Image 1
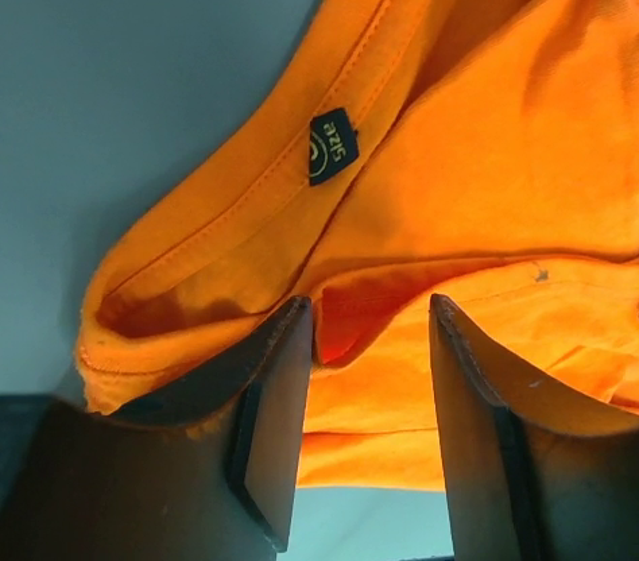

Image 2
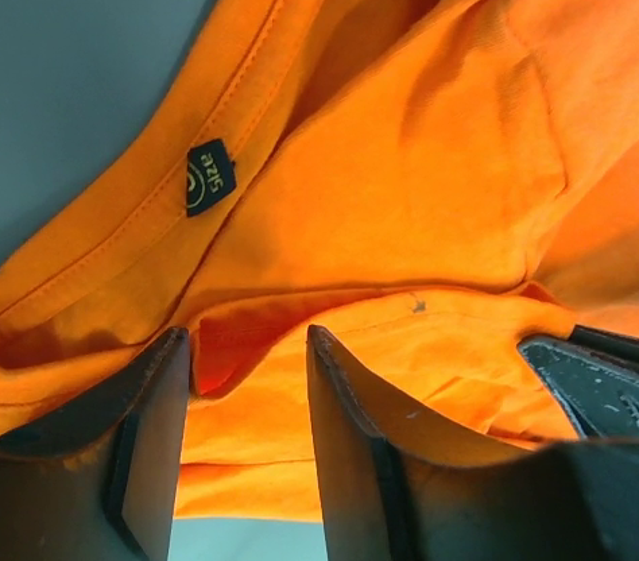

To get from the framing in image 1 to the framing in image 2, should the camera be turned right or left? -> right
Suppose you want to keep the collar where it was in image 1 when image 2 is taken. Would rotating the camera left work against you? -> no
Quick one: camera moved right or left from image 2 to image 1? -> left
